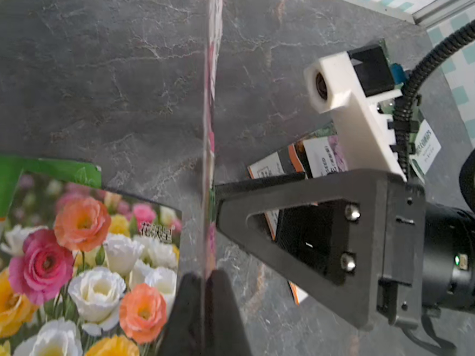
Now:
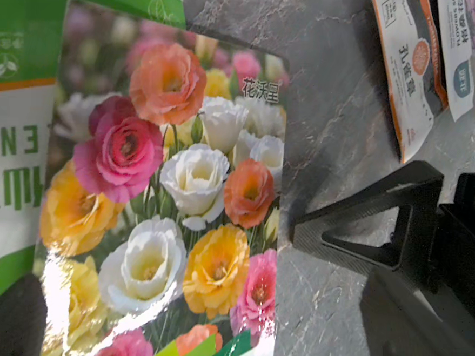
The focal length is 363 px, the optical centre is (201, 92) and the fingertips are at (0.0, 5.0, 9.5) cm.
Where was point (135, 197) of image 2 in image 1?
[48, 301]
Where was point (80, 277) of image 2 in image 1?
out of view
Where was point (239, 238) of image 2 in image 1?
[132, 351]
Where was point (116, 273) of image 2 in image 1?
out of view
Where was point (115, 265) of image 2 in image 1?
[25, 352]
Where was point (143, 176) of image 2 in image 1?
[56, 286]
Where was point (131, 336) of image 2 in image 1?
out of view
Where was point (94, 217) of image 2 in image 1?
[16, 312]
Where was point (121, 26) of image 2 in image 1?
[53, 185]
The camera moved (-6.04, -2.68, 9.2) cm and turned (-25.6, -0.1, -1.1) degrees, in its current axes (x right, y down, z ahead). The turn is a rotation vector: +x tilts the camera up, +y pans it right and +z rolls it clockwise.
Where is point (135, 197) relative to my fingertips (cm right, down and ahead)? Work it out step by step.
Same point in image 1: (48, 301)
Lens distortion: small, but non-square pixels can throw off triangulation
Depth by eye ≈ 13.5 cm
Right of the camera ≈ -2.5 cm
Down from the camera ≈ 3.7 cm
Offset = (right, down, depth) − fingertips = (-2.5, 3.7, 13.5) − (0.0, 5.0, 9.5) = (-2.5, -1.3, 4.0) cm
Would closing now pinch that exact spot? no
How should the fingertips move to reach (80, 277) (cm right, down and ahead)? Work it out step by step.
Same point in image 1: out of view, so can't triangulate
Depth by eye ≈ 12.2 cm
Right of the camera ≈ -4.1 cm
Down from the camera ≈ 5.9 cm
Offset = (right, down, depth) − fingertips = (-4.1, 5.9, 12.2) − (0.0, 5.0, 9.5) = (-4.1, 0.9, 2.7) cm
Would closing now pinch that exact spot? no
